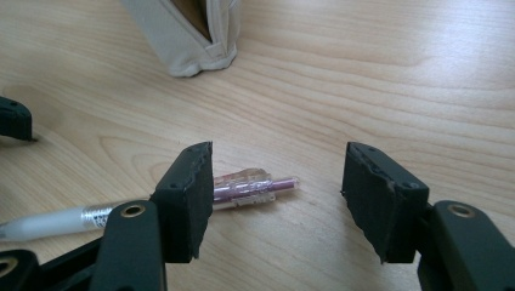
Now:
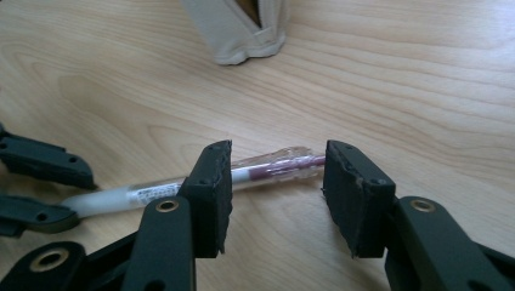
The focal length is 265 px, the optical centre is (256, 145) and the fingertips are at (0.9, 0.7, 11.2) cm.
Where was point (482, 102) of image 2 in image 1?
[408, 111]
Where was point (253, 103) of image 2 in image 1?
[204, 114]
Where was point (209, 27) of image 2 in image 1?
[161, 41]
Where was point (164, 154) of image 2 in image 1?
[115, 164]
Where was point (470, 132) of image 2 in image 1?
[393, 138]
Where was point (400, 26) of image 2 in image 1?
[338, 43]
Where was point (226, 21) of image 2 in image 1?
[177, 35]
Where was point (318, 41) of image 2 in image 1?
[267, 56]
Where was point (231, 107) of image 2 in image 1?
[183, 117]
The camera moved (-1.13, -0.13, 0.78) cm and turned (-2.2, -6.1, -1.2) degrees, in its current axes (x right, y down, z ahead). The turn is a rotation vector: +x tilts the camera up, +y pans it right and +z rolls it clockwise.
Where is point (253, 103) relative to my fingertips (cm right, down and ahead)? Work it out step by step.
Same point in image 1: (204, 114)
Lens distortion: small
Corrected for the turn = (204, 114) rotated by (2.2, 6.1, 1.2) degrees = (233, 103)
Disparity in x = 233 - 253 = -20 px
Pixels from centre = 233 - 256 = -23 px
Depth = (focal length * move right - pixels from centre * move ahead) / disparity = (265 * (-1.13) - (-23) * 0.78) / (-20) = (-299.45 - (-17.94)) / (-20) = -281.51 / (-20) = 14.1 cm
Right of the camera = (x - centre x) * depth / focal length = (253 - 256) * 14.1 / 265 = -0.2 cm
Down from the camera = (y - centre y) * depth / focal length = (103 - 145) * 14.1 / 265 = -2.2 cm
From the fingertips = (right, down, depth) - fingertips = (-0.2, -2.2, 14.1) - (0.9, 0.7, 11.2) = (-1.1, -2.9, 2.9) cm
Between the fingers? no
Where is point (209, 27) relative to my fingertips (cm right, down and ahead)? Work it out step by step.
Same point in image 1: (161, 41)
Lens distortion: small
Corrected for the turn = (161, 41) rotated by (2.2, 6.1, 1.2) degrees = (193, 31)
Disparity in x = 193 - 209 = -16 px
Pixels from centre = 193 - 256 = -63 px
Depth = (focal length * move right - pixels from centre * move ahead) / disparity = (265 * (-1.13) - (-63) * 0.78) / (-16) = (-299.45 - (-49.14)) / (-16) = -250.31 / (-16) = 15.6 cm
Right of the camera = (x - centre x) * depth / focal length = (209 - 256) * 15.6 / 265 = -2.8 cm
Down from the camera = (y - centre y) * depth / focal length = (27 - 145) * 15.6 / 265 = -6.9 cm
From the fingertips = (right, down, depth) - fingertips = (-2.8, -6.9, 15.6) - (0.9, 0.7, 11.2) = (-3.7, -7.6, 4.4) cm
Between the fingers? no
